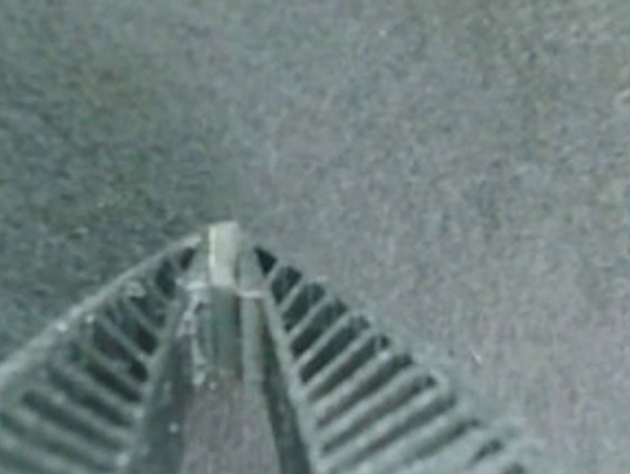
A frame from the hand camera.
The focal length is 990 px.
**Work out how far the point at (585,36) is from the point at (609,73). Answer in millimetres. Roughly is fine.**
Looks like 8 mm.

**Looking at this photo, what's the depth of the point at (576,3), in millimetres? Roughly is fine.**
Roughly 177 mm from the viewpoint.

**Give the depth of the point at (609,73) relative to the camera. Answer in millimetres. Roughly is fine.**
Approximately 178 mm.

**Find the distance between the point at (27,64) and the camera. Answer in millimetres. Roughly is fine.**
Roughly 166 mm from the viewpoint.

